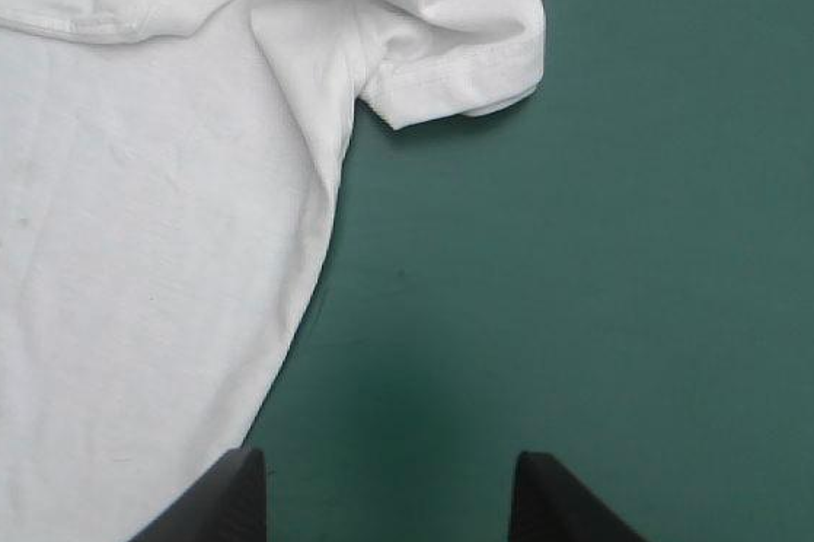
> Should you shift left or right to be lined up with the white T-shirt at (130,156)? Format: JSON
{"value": "left"}
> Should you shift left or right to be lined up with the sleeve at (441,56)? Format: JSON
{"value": "right"}
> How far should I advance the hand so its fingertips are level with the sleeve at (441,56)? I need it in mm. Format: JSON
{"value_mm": 223}
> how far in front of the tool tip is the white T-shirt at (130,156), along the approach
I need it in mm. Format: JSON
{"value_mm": 225}
